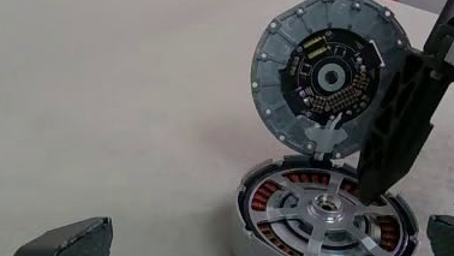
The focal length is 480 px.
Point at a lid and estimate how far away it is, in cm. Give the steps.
Position in the image: (328, 60)
Edge pixels: (261, 38), (381, 100)
Apparent size = √((381 − 261)² + (100 − 38)²) = 135 px
True size ≈ 6.7 cm
Distance = focal length × true size ÷ apparent size = 480 × 6.7 ÷ 135 = 23.8 cm
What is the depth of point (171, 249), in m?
0.24
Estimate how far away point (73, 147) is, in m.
0.30
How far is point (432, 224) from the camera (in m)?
0.10
